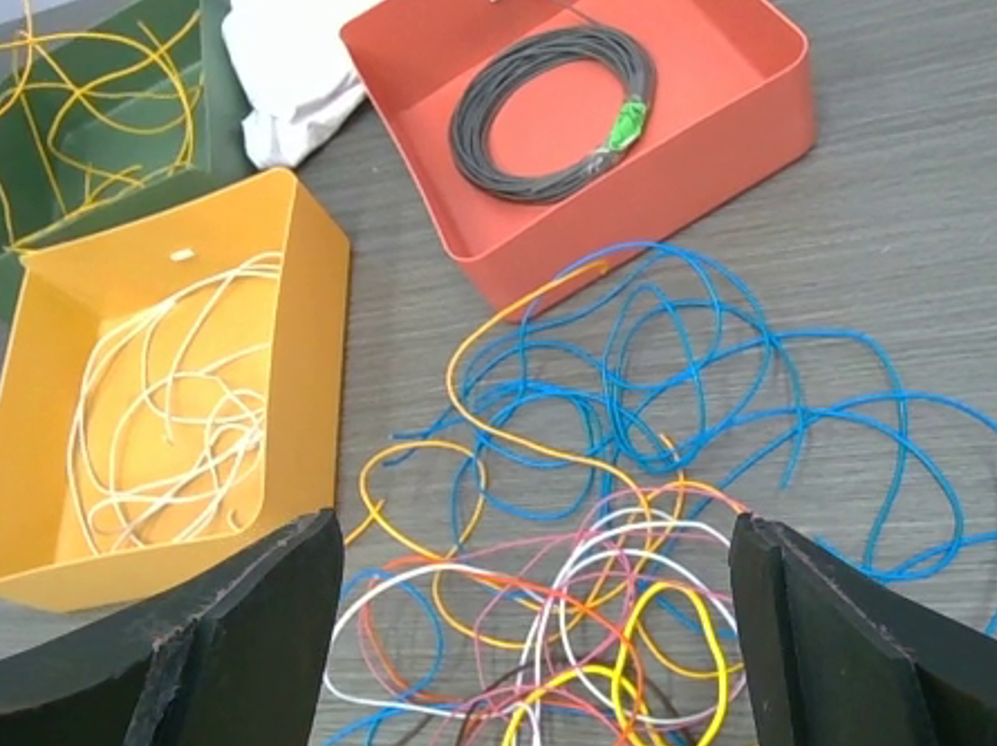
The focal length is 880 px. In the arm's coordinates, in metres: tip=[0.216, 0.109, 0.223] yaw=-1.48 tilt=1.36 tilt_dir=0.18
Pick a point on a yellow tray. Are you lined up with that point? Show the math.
Yellow tray: at (23, 549)
Where the gripper would land if it went straight down: (746, 725)
Error right in the image ≈ -0.365 m
Error up in the image ≈ 0.101 m
Image right, in the arm's axes = (cos(yaw), sin(yaw)) = (cos(-1.48), sin(-1.48)) = (0.091, -0.996)
Image up, in the arm's axes = (-sin(yaw), cos(yaw)) = (0.996, 0.091)
Move = error right × image right + error up × image up = -0.365 × (0.091, -0.996) + 0.101 × (0.996, 0.091) = (0.067, 0.373) m
New position = tip + move = (0.216, 0.109) + (0.067, 0.373) = (0.283, 0.482) m
Distance to move = √(0.067² + 0.373²) = 0.379 m
Lined up (within 0.02 m)? 0.379 ≥ 0.02, so no
